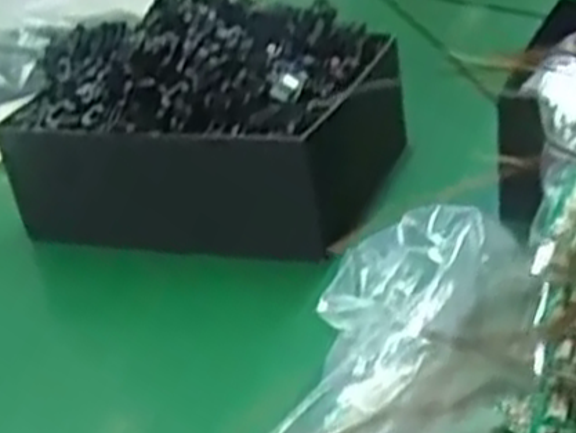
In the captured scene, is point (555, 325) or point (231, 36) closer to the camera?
point (555, 325)

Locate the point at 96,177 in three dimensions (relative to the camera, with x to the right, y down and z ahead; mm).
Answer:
(-129, -26, 695)

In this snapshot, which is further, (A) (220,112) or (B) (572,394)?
(A) (220,112)

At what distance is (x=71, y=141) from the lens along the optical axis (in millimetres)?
685

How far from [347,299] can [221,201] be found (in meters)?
0.247

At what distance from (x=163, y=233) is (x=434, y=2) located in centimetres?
106.9

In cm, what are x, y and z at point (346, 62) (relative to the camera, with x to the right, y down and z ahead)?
(4.0, -10.5, 70.2)

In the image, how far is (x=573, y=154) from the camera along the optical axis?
21.61 inches

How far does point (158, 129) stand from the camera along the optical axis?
66.0 cm

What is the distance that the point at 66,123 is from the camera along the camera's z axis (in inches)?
26.88

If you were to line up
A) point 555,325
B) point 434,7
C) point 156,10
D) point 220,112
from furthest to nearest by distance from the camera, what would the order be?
point 434,7 → point 156,10 → point 220,112 → point 555,325

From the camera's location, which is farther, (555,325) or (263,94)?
(263,94)

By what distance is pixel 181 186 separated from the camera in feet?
2.204

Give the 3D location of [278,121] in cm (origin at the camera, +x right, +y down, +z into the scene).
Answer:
(-0.6, -5.9, 63.6)

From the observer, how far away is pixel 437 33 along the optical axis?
68.23 inches

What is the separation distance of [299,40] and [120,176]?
0.154m

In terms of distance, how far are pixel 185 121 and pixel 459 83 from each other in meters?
1.176

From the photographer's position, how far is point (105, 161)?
0.684 m

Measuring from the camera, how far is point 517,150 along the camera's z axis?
0.636m

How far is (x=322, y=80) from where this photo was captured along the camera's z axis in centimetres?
69.3

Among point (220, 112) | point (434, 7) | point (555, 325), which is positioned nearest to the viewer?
point (555, 325)

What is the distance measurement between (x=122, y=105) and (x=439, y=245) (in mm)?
306

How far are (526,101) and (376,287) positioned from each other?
21.5 cm
